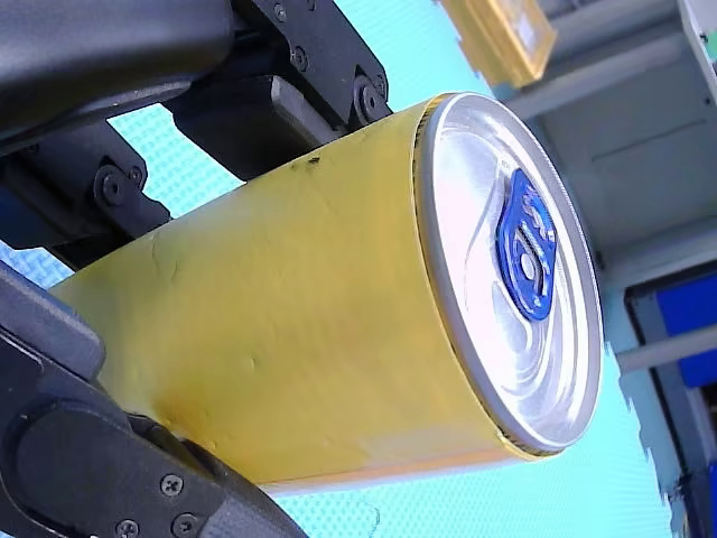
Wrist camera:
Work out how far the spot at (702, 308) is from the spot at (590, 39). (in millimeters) 929
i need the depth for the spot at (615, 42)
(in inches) 74.2
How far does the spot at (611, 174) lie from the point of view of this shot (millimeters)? 2116
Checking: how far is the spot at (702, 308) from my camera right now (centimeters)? 213.5
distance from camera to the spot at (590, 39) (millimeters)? 1925
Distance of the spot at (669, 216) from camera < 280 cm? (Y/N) Y
